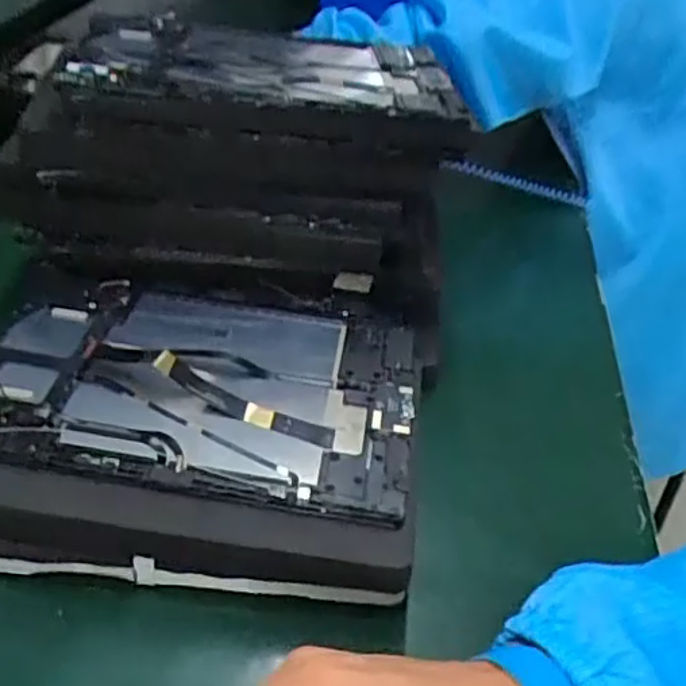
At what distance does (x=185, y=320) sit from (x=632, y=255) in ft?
1.642

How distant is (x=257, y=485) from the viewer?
373 mm

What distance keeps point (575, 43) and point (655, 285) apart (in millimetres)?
267

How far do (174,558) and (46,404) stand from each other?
0.349 feet

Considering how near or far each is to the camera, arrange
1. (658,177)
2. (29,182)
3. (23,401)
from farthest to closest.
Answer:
(658,177) > (29,182) > (23,401)

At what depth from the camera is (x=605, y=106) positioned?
0.732 m

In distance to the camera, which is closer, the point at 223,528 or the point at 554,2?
the point at 223,528

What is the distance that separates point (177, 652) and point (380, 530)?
0.110m

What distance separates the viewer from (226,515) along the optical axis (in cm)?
36.5

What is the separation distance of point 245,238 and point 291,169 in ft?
0.170

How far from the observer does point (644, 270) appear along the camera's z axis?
78.9cm

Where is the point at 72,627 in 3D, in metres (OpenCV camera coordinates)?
(-0.128, 0.134, 0.364)

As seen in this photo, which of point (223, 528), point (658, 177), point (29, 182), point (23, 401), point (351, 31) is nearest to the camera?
point (223, 528)

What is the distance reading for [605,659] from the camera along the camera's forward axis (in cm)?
30.1

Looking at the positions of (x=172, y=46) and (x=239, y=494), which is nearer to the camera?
(x=239, y=494)

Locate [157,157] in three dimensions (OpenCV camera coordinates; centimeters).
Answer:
(-10.6, -10.6, 43.8)

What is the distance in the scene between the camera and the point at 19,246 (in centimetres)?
47.5

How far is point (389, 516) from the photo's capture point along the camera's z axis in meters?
0.369

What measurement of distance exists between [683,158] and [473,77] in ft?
0.802

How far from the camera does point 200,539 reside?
35.4cm

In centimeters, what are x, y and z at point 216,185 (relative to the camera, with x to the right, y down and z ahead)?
(-7.4, -9.2, 45.0)

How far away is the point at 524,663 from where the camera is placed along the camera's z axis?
30.8 cm
